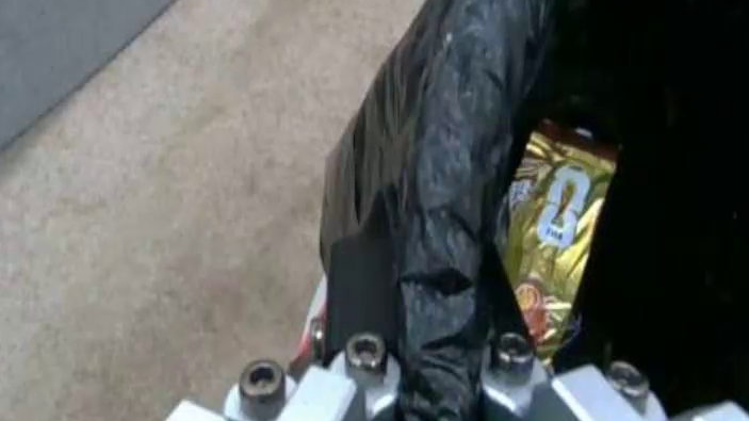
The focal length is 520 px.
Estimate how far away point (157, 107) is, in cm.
55.1
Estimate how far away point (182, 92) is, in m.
0.564
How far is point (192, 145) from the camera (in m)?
0.536
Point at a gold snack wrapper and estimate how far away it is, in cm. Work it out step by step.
Pixel: (566, 173)
Opposite edges: (510, 230), (588, 253)
Apparent span = √((588 − 510)² + (253 − 230)²) = 81 px
Actual span ≈ 4.0 cm
Depth = focal length × actual span / apparent span = 520 × 4.0 / 81 = 25.7 cm
